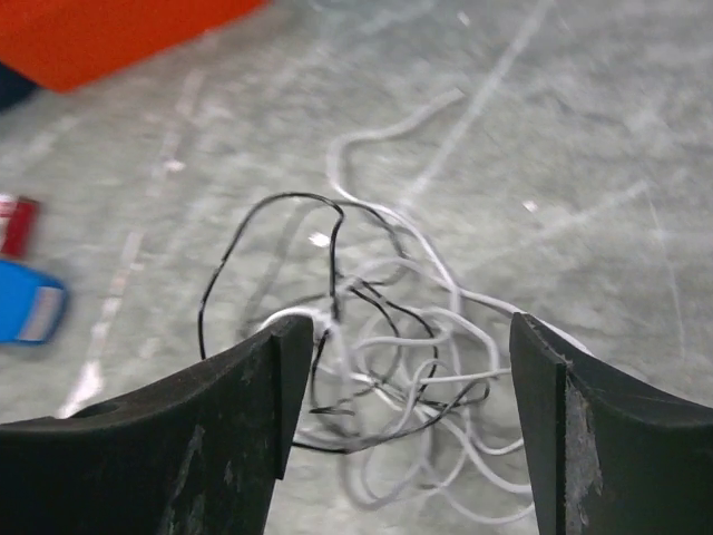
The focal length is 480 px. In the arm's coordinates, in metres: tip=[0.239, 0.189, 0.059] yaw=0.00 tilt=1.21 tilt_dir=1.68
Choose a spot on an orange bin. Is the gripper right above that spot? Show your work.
Orange bin: pixel (64, 41)
Spot straight below the gripper: (453, 350)
Offset right in the image ≈ -0.226 m
Offset up in the image ≈ 0.188 m
Image right, in the arm's axes = (cos(yaw), sin(yaw)) = (cos(0.00), sin(0.00)) = (1.000, 0.000)
Image up, in the arm's axes = (-sin(yaw), cos(yaw)) = (0.000, 1.000)
Move = offset right × image right + offset up × image up = -0.226 × (1.000, 0.000) + 0.188 × (0.000, 1.000) = (-0.226, 0.188) m
New position = tip + move = (0.239, 0.189) + (-0.226, 0.188) = (0.013, 0.377) m
Distance to move = √((-0.226)² + 0.188²) = 0.294 m
Lined up (within 0.02 m)? 0.294 ≥ 0.02, so no
